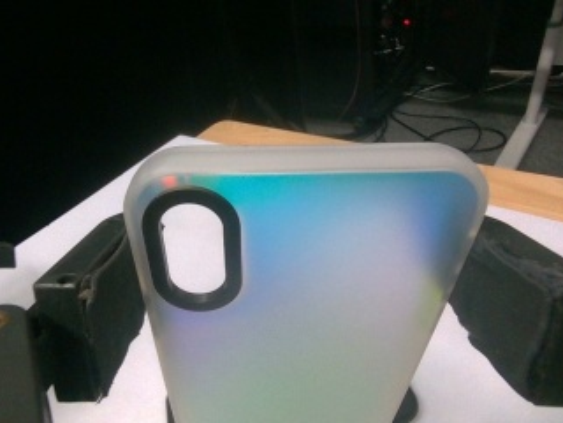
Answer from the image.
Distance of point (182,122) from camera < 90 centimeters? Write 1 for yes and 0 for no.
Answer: 0
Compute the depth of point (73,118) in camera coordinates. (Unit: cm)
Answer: 103.1
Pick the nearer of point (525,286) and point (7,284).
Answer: point (525,286)
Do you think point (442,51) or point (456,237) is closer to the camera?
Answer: point (456,237)
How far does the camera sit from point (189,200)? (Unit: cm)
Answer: 6.6
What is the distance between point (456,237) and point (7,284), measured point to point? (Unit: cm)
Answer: 47.5
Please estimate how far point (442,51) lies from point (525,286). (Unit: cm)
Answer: 198.1
